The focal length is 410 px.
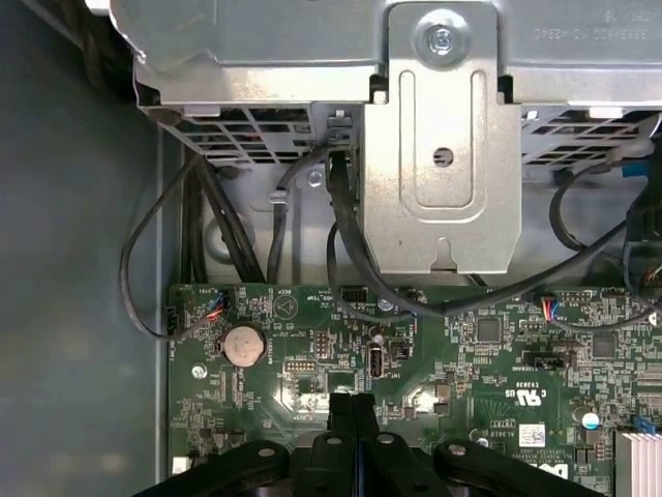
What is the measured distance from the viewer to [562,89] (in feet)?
0.419

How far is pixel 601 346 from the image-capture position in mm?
203

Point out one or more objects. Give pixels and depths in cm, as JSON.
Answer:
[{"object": "coin battery", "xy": [245, 343], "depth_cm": 20.2}, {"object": "metal drive cage", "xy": [445, 155], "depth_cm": 12.6}]

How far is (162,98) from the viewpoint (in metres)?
0.130

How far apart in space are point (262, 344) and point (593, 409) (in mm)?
168

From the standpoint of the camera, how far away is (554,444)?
8.02 inches

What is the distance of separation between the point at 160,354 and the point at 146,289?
0.036 metres

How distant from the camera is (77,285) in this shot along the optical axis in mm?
138

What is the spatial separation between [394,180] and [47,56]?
0.361 feet

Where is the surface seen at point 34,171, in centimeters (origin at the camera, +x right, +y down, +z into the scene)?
(-8.4, -2.3, 11.6)

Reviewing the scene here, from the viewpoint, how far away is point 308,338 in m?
0.207

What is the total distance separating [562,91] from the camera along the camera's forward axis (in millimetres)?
128

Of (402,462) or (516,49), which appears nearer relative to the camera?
(402,462)

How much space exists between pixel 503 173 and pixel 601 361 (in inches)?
5.49

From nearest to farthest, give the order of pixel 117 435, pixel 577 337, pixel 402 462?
pixel 402 462 → pixel 117 435 → pixel 577 337

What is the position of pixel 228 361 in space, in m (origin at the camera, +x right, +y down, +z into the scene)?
(-0.051, 0.055, 0.208)

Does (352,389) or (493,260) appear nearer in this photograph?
(493,260)

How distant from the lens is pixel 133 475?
17.9cm
